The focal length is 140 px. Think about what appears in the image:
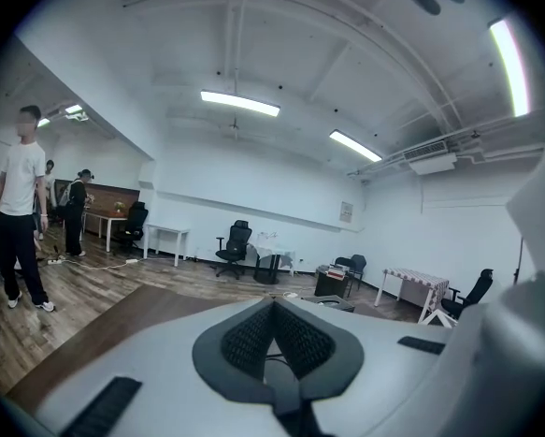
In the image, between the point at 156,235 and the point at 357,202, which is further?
the point at 357,202

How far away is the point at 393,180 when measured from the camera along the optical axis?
3303 mm

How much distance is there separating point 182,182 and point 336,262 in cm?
404.0

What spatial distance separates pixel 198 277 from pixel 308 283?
2466 millimetres

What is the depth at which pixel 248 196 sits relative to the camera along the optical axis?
3.405 metres

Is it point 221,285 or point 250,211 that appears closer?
point 221,285

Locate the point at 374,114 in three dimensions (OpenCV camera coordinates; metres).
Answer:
(1.949, -2.022, 2.039)

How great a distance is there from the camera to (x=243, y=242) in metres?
3.047

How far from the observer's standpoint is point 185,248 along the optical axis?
3091 mm

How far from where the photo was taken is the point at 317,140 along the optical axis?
10.644 feet

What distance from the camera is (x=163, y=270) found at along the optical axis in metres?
2.191

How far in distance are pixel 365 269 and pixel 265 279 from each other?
3.010 m

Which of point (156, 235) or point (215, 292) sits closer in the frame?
point (215, 292)

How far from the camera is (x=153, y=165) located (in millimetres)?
2685

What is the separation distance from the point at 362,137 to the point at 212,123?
347.5 centimetres

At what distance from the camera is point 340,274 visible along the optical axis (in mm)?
2211

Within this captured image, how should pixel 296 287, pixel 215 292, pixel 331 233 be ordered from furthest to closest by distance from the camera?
pixel 331 233 → pixel 296 287 → pixel 215 292

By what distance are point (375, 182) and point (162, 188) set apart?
6.064 m

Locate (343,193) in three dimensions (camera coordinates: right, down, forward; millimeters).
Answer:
(2152, -781, 4016)

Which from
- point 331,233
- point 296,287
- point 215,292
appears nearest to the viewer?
point 215,292

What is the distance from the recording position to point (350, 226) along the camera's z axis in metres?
4.093

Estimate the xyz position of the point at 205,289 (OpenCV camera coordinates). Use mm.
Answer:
(-1115, 1169, 2041)

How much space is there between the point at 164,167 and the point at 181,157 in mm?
512
